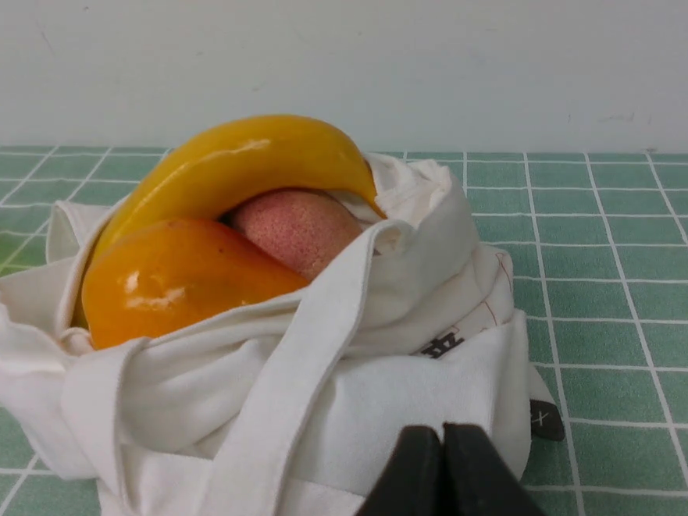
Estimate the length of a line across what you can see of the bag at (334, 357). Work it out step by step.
True size ≈ 21.4 cm
Opposite edges: (6, 409), (526, 328)
Size in pixels = sqrt((526 - 6)^2 + (409 - 328)^2) = 526 px
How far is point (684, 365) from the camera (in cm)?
37.4
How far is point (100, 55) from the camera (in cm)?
54.2
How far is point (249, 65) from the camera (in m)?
0.54
